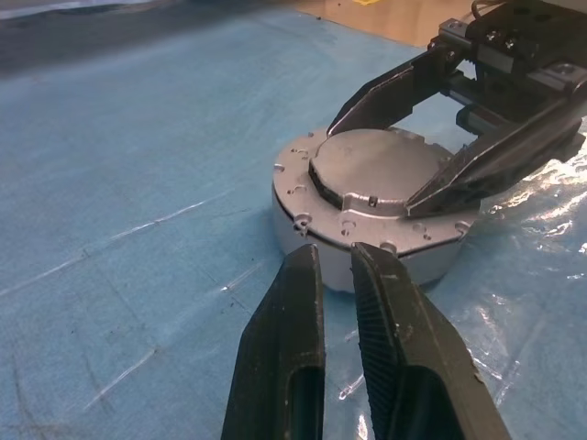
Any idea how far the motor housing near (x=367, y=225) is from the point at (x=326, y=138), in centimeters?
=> about 6.3 cm
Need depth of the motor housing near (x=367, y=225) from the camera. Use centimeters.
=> about 14.6 cm
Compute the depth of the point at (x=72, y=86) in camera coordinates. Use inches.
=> about 12.7 in
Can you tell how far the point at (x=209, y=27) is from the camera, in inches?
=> about 17.7 in
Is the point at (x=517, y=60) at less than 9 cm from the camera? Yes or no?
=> no
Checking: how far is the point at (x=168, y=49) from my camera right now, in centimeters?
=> about 39.3 cm
